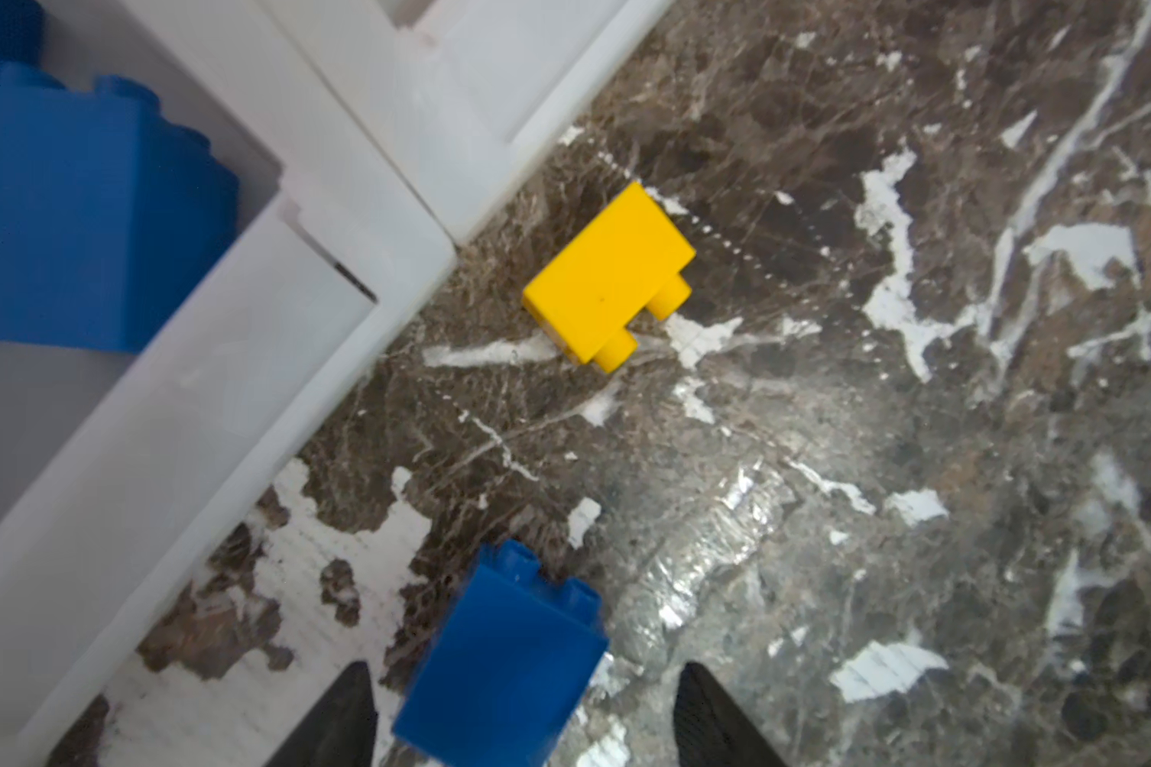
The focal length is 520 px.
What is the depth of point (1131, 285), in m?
0.125
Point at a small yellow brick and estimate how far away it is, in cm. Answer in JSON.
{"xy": [608, 277], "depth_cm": 10.5}
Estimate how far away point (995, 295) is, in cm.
12.4
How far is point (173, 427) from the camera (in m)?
0.078
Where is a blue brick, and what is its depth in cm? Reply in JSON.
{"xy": [501, 671], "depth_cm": 10.6}
